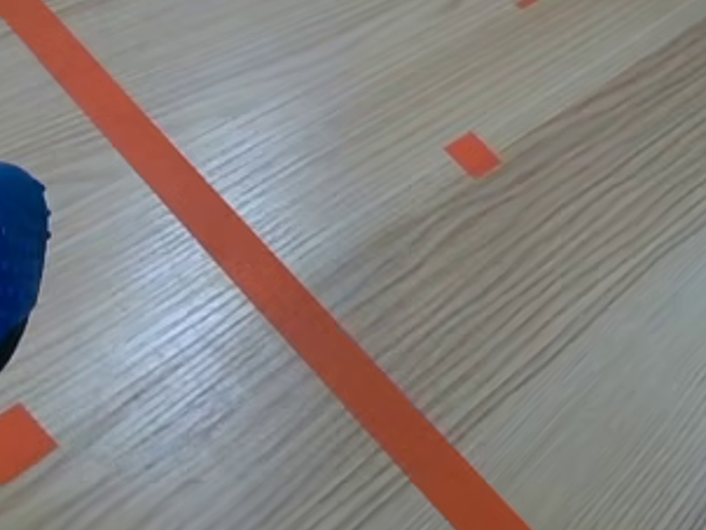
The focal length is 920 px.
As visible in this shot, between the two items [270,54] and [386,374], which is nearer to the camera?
[386,374]

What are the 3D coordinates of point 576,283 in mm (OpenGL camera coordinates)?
(88, -7, -366)

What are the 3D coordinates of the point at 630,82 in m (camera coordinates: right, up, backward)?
(0.136, 0.090, -0.446)

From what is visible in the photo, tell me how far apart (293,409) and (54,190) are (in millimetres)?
118

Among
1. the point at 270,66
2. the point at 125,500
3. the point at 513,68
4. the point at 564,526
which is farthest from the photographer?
the point at 513,68

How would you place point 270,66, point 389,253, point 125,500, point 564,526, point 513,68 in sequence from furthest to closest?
1. point 513,68
2. point 270,66
3. point 389,253
4. point 564,526
5. point 125,500

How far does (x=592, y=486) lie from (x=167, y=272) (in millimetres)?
162

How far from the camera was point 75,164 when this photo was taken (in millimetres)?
340

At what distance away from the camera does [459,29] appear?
438 mm

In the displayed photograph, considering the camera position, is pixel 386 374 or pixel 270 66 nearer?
pixel 386 374

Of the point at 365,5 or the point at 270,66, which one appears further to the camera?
the point at 365,5

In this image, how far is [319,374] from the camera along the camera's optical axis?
316 mm

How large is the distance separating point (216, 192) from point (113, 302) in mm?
61

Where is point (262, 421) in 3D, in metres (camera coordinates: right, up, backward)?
(-0.029, -0.050, -0.302)

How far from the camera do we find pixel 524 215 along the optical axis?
38.0cm

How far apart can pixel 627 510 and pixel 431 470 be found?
6.8 centimetres

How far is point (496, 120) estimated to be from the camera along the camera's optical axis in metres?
0.408

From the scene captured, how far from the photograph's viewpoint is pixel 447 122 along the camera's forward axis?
1.312 ft

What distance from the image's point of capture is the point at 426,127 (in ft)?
1.295

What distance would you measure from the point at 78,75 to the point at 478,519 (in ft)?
0.742

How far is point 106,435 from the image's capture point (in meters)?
0.287

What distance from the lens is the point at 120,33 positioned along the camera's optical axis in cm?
38.3

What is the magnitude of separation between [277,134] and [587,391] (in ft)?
0.511
